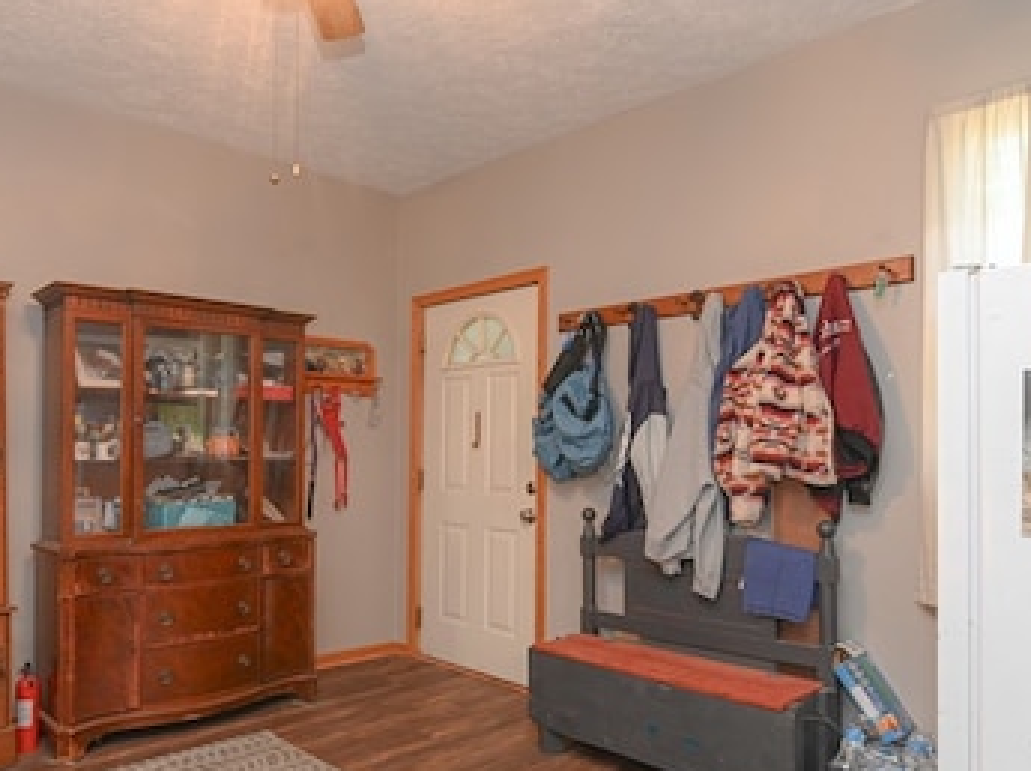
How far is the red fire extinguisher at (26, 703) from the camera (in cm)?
325.8
